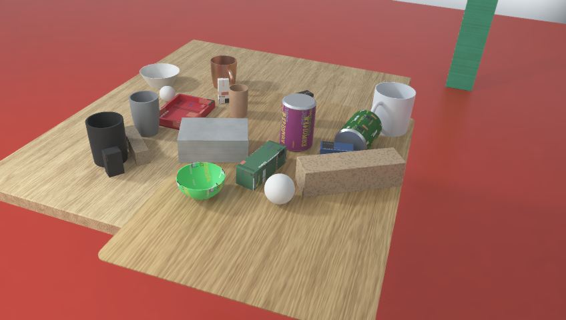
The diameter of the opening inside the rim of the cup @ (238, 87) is 4 centimetres.
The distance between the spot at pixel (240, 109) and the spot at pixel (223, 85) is 10 centimetres.
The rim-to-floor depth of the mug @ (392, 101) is 10 centimetres.
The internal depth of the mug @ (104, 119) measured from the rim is 9 centimetres.
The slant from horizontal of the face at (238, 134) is 0°.
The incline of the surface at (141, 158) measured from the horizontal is 90°.
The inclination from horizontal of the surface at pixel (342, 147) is 2°.
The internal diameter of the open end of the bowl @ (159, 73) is 10 centimetres.
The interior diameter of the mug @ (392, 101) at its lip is 9 centimetres.
